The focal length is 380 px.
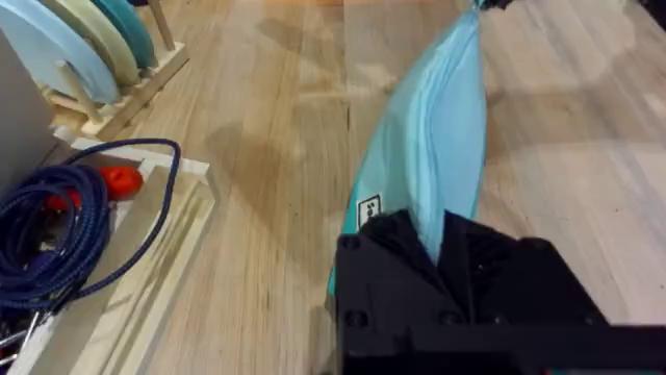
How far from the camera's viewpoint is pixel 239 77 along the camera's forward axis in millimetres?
362

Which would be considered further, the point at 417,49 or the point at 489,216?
the point at 417,49

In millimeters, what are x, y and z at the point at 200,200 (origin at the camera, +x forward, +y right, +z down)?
(261, -89, 6)

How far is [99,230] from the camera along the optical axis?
0.670 ft

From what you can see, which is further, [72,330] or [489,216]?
[489,216]

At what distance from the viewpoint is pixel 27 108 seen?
0.217 m

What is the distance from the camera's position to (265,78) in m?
0.363

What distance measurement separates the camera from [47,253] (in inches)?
8.81

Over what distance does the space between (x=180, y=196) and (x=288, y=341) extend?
0.374 ft

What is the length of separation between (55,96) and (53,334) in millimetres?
221

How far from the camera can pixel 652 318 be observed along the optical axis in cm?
24.8

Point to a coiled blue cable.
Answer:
(52, 223)

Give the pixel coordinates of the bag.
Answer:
(437,136)

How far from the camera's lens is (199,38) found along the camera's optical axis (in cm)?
39.4

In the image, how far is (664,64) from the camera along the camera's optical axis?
16.06 inches

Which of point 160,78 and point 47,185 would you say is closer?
point 47,185

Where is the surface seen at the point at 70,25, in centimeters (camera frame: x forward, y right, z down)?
(25.1, -17.2, -11.0)

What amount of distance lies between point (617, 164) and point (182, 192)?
13.79 inches

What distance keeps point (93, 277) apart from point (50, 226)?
6.6 cm
